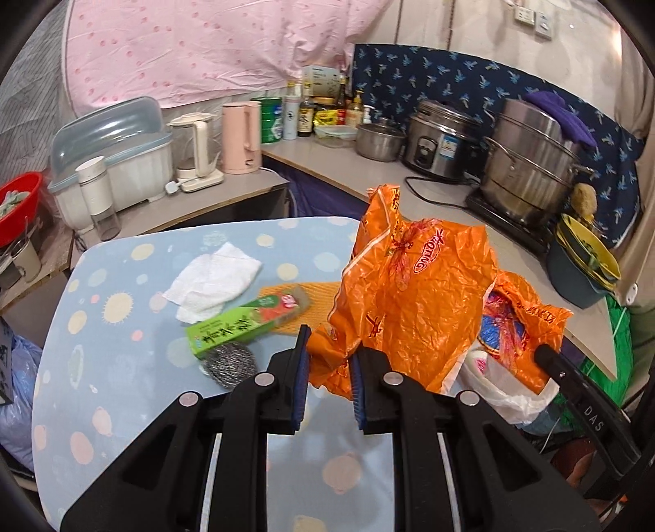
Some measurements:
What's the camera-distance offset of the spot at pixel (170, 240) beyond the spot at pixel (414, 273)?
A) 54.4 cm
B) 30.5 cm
B) 30.5 cm
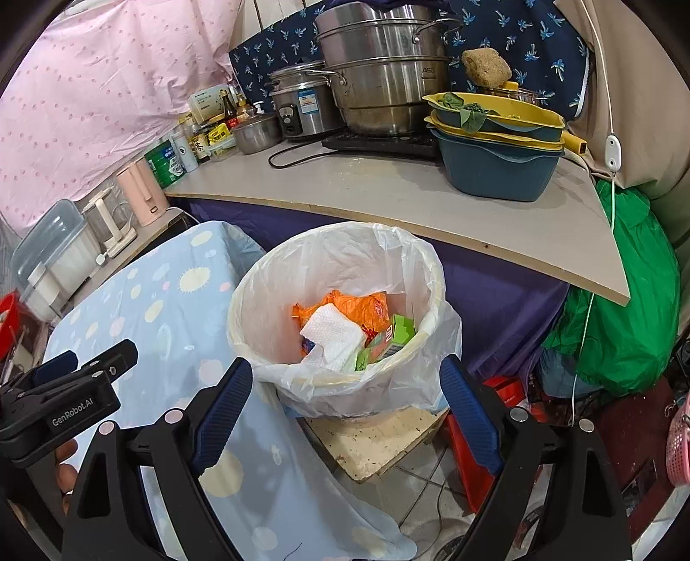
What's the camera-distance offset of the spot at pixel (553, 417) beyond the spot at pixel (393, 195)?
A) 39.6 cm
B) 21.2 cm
B) 21.2 cm
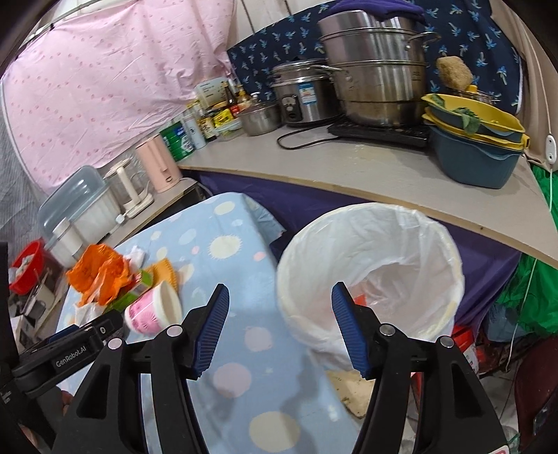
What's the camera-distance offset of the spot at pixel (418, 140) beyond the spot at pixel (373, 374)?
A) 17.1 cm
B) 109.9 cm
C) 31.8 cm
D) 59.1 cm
C) 31.8 cm
